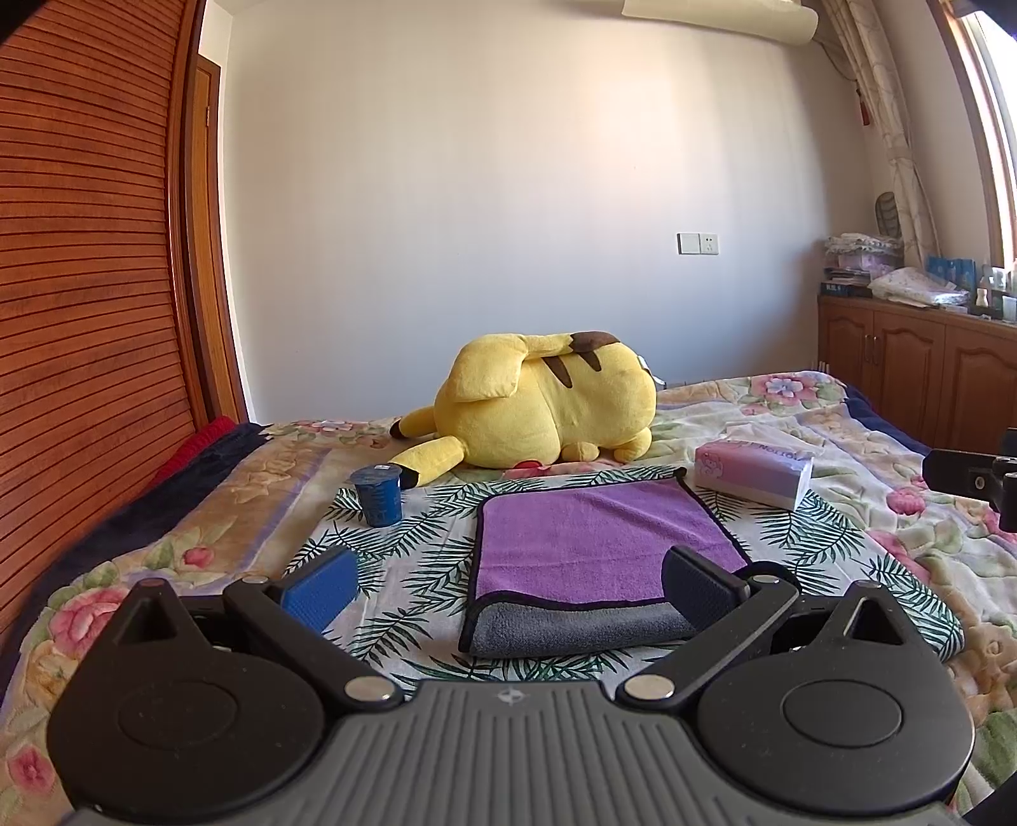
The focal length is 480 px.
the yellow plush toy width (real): 211 millimeters
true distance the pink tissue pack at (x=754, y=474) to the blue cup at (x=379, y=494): 478 millimeters
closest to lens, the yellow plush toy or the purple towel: The purple towel
